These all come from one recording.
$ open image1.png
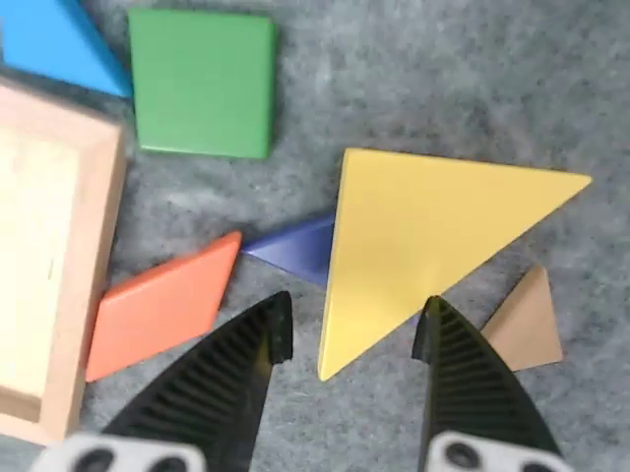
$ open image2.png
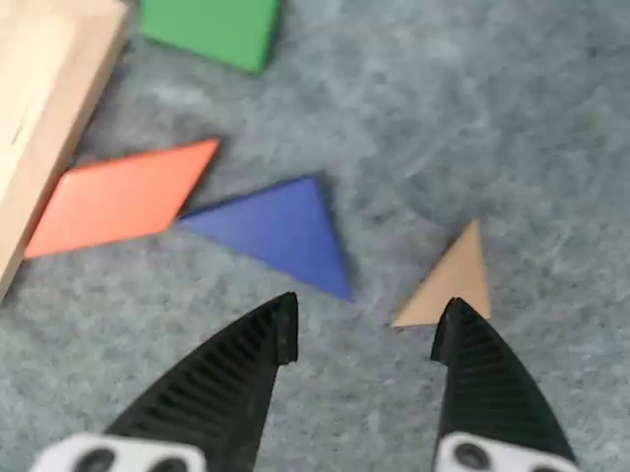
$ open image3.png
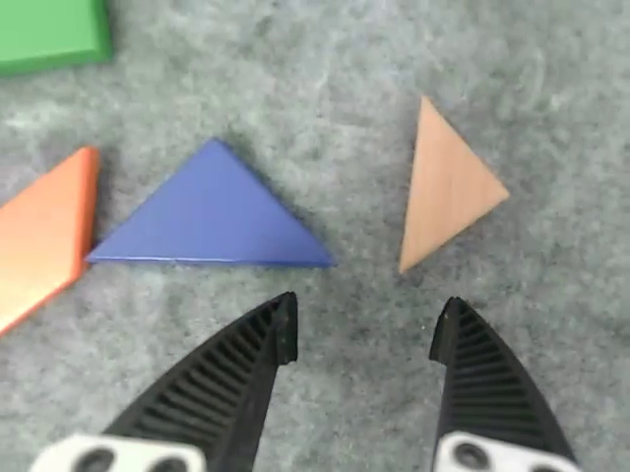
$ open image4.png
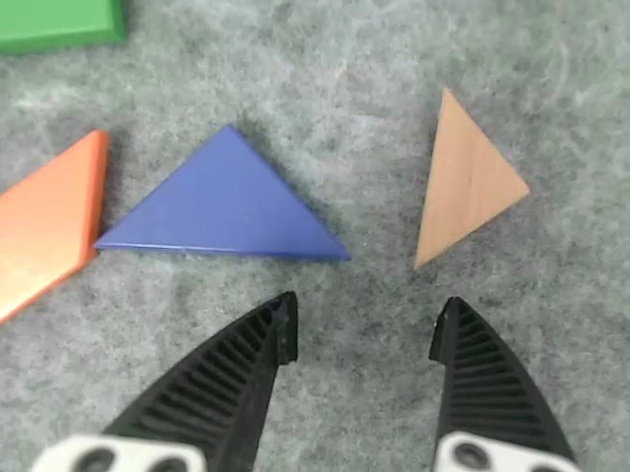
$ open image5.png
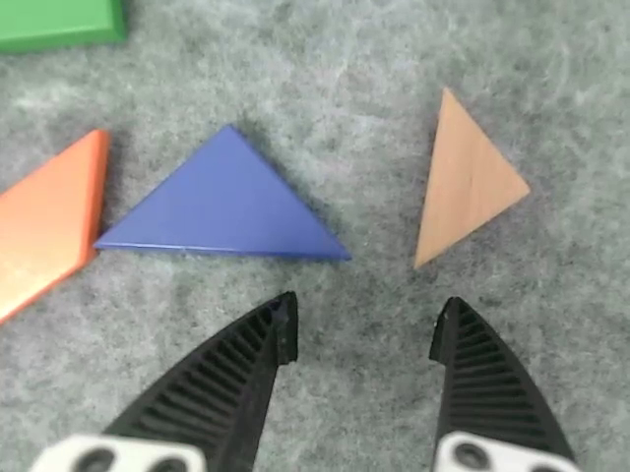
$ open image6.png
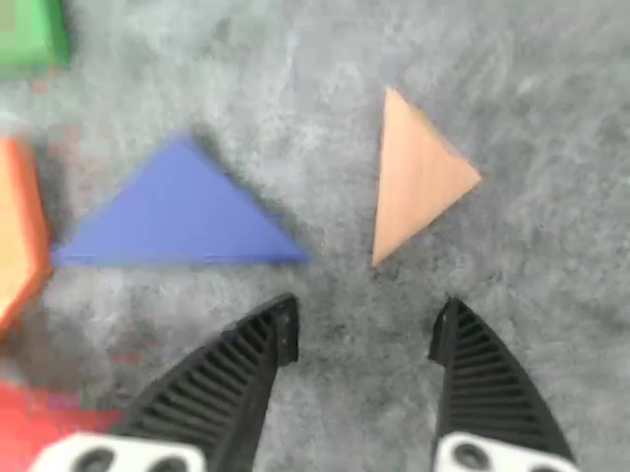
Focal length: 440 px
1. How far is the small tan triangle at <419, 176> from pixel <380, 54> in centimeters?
I get 3.6 cm.
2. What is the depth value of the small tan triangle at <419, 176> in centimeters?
Close to 11.3 cm.
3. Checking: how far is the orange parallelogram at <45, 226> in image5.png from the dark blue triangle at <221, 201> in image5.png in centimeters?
Approximately 4.4 cm.
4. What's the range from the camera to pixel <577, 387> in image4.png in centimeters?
The camera is 12.9 cm from pixel <577, 387> in image4.png.
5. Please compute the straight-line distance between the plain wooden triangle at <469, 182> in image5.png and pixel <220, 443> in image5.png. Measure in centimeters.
They're about 8.4 cm apart.
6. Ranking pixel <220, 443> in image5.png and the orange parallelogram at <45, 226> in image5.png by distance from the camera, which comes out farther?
It's the orange parallelogram at <45, 226> in image5.png.
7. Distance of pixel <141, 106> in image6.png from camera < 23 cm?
yep
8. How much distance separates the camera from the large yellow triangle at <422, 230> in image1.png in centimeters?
13.0 cm.
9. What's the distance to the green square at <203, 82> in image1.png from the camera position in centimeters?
It's roughly 11.6 cm from the lens.
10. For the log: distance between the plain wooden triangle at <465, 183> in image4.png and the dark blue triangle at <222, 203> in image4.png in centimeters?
Around 6.3 cm.
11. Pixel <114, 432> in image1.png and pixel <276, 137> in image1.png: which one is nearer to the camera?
Pixel <114, 432> in image1.png is in front.
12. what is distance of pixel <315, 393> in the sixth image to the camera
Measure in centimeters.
I'd say 12.2 cm.
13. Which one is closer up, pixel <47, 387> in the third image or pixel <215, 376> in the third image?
Pixel <215, 376> in the third image, by the look of it.
